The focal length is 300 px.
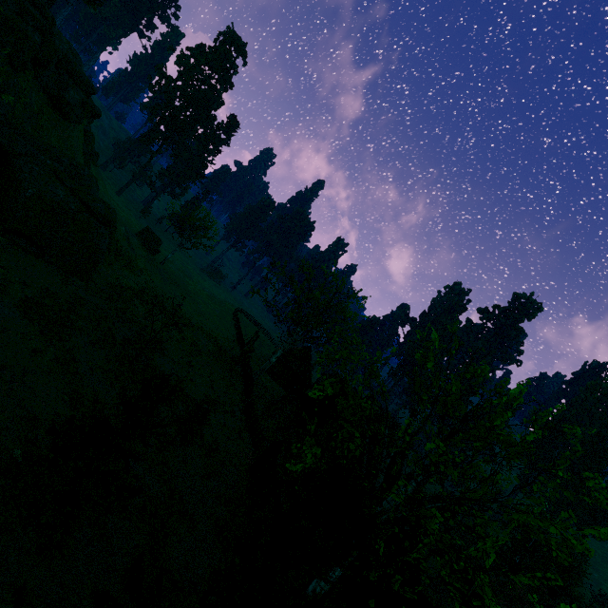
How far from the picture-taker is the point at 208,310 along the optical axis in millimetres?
48312

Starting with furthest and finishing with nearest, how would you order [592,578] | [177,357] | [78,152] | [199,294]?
[592,578]
[199,294]
[78,152]
[177,357]

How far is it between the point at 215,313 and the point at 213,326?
8.80 metres

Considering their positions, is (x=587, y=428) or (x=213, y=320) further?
(x=587, y=428)

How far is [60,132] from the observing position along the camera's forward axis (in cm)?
2888

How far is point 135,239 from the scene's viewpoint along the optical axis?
1505 inches

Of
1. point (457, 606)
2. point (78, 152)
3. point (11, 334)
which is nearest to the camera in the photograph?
point (457, 606)

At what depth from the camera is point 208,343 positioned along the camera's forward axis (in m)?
34.8

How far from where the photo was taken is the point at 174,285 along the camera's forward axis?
42.6 m

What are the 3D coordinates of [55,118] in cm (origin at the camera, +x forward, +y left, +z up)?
(2798, 2287, 1710)

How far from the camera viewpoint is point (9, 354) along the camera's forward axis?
13.0m

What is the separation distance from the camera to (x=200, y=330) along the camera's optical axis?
120ft

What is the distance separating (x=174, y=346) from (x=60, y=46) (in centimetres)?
2642

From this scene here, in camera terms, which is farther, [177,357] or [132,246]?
[132,246]

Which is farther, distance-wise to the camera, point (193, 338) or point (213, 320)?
point (213, 320)

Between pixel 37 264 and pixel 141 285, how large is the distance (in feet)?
42.9

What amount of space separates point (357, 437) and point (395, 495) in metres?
1.66

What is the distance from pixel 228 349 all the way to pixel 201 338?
211 inches

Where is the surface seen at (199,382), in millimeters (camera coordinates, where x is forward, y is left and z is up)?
(27047, 9340, -6973)

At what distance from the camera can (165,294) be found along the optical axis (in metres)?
36.5

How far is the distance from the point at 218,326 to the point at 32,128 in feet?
93.3

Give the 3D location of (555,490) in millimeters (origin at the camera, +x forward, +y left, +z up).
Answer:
(8492, -7019, -5215)

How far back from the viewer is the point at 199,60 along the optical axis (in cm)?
6344
